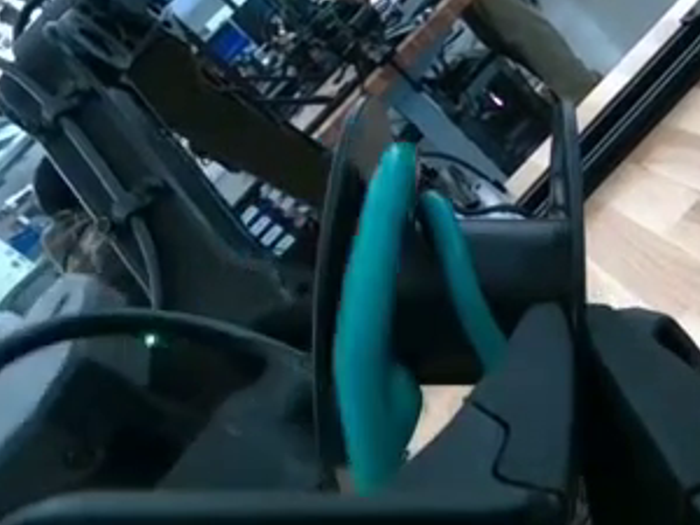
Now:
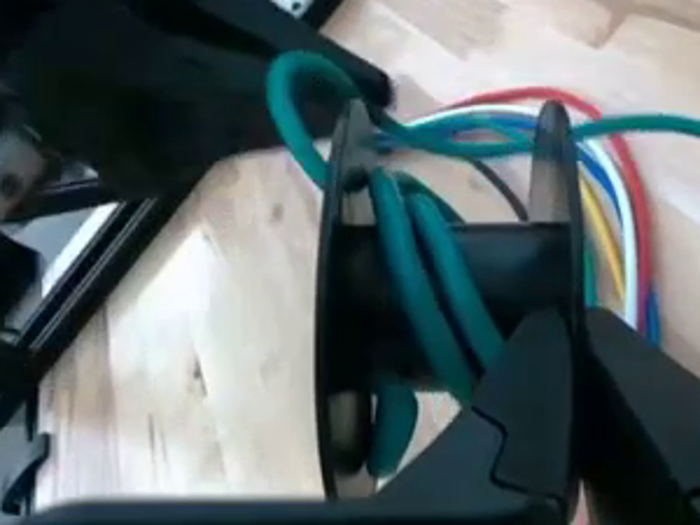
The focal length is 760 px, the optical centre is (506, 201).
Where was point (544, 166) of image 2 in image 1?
moved
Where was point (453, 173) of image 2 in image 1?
hidden
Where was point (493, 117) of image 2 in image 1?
out of view
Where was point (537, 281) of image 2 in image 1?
on the gripper
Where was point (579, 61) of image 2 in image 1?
out of view
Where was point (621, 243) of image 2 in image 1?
out of view
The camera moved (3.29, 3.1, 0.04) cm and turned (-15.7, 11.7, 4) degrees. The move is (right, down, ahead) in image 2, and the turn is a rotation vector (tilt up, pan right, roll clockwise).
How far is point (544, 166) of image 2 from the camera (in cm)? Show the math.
In image 1: it moved, so can't triangulate
Estimated depth ≈ 12.6 cm
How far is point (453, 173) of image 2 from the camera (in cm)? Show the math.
In image 1: hidden, so can't triangulate
Estimated depth ≈ 41.7 cm
